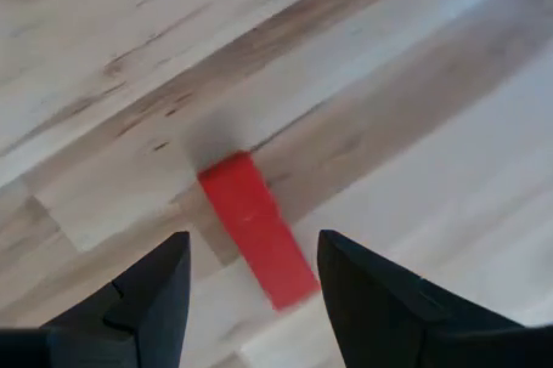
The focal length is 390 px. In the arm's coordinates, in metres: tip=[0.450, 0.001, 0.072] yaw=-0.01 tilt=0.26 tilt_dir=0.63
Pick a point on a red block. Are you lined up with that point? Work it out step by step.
Red block: pixel (242, 201)
Spot straight below the gripper: (216, 193)
Gap right in the image ≈ 0.012 m
Gap up in the image ≈ -0.004 m
Image right, in the arm's axes = (cos(yaw), sin(yaw)) = (cos(-0.01), sin(-0.01)) = (1.000, -0.010)
Image up, in the arm's axes = (-sin(yaw), cos(yaw)) = (0.010, 1.000)
Move = gap right × image right + gap up × image up = 0.012 × (1.000, -0.010) + (-0.004) × (0.010, 1.000) = (0.012, -0.004) m
Target = tip + move = (0.450, 0.001) + (0.012, -0.004) = (0.462, -0.003) m
Distance to move = √(0.012² + (-0.004)²) = 0.013 m
Lined up (within 0.02 m)? 0.013 < 0.02, so yes
